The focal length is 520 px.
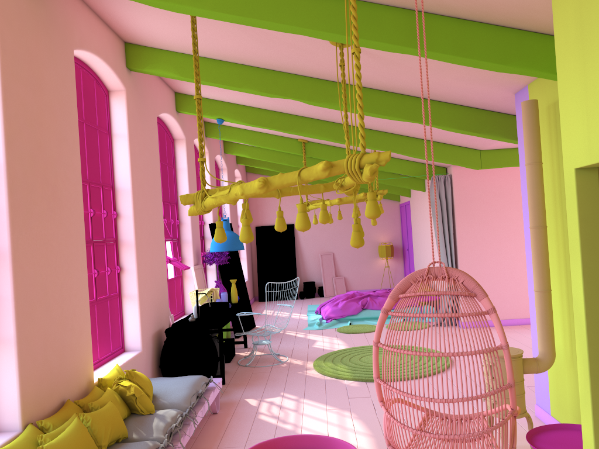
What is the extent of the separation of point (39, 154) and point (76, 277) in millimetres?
1056

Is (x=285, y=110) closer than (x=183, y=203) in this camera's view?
No

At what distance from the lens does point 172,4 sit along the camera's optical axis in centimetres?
371

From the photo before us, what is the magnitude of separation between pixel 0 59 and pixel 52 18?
94 centimetres

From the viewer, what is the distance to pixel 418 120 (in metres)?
5.65

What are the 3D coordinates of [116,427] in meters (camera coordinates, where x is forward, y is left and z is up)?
(3.67, 1.29, -1.39)

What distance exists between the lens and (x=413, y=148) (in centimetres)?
766

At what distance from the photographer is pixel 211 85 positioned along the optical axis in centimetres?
581

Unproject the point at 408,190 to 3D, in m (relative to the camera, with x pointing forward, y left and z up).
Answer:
(13.47, -2.82, 1.04)

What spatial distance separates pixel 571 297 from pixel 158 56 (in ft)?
15.6

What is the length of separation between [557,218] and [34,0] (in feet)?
14.5

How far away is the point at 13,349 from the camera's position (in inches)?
133

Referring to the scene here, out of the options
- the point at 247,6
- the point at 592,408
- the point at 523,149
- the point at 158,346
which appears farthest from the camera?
the point at 158,346

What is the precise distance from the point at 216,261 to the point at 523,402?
17.7 feet

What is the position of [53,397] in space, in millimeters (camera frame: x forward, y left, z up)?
(3779, 1792, -1215)

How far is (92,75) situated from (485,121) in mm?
4185

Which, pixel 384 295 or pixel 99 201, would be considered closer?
pixel 99 201

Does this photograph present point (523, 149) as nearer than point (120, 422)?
No

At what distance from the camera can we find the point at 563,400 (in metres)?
4.37

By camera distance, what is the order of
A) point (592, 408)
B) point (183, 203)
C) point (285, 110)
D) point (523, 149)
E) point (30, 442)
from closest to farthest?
point (592, 408)
point (30, 442)
point (183, 203)
point (523, 149)
point (285, 110)

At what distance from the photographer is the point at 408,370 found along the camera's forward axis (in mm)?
6590

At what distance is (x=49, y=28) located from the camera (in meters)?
4.08

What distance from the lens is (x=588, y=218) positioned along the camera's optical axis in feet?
8.74
